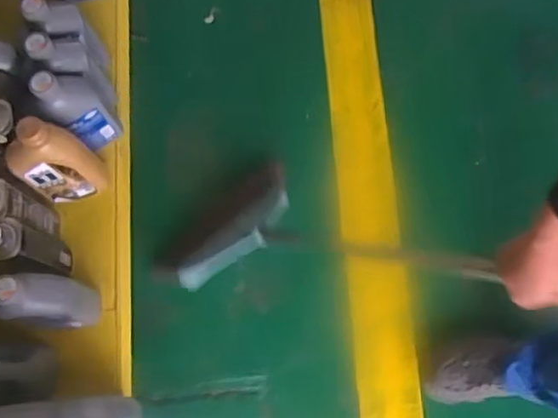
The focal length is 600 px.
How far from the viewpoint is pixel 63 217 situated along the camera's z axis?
1057 mm

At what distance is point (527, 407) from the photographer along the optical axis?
43.37 inches

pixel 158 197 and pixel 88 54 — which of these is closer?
pixel 88 54

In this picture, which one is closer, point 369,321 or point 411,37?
point 369,321

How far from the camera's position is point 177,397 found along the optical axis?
1.181 m

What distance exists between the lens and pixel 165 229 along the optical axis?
1.262m

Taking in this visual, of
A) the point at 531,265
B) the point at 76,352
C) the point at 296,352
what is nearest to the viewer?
the point at 531,265

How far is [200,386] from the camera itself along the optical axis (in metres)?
1.193

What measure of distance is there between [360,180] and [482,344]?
0.418m

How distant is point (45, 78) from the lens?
3.011 feet

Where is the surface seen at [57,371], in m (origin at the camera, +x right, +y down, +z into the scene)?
(-0.333, 0.244, 0.939)

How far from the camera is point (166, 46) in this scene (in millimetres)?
1486

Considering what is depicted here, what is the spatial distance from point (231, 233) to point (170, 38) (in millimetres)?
564

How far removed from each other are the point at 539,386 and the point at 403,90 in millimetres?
713

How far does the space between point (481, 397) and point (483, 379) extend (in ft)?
0.114

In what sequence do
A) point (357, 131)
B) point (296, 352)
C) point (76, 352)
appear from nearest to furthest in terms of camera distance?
point (76, 352)
point (296, 352)
point (357, 131)

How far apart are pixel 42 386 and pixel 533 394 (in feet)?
2.661

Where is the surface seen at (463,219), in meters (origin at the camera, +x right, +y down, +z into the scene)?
(0.420, 0.023, 1.359)

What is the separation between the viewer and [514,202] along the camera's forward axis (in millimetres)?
1367

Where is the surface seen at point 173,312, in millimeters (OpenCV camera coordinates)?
(-203, 198, 1186)

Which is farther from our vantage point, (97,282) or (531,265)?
(97,282)

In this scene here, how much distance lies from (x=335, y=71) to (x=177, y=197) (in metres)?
0.462

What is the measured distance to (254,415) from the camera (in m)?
1.191
